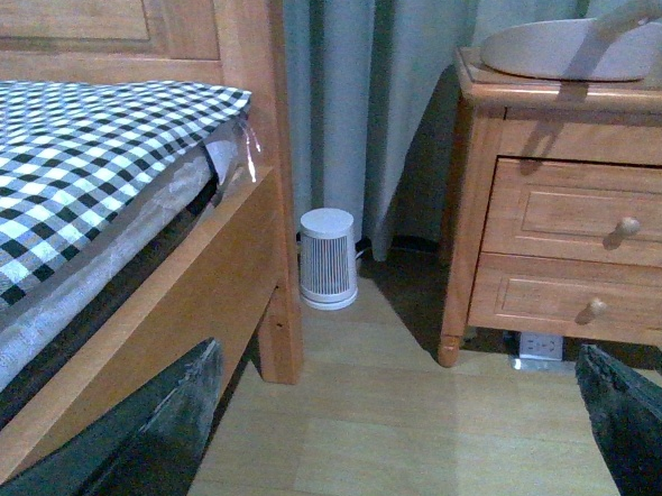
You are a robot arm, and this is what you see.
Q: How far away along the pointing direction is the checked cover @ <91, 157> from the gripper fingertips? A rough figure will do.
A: 0.21 m
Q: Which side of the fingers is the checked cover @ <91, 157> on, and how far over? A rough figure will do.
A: 0.18 m left
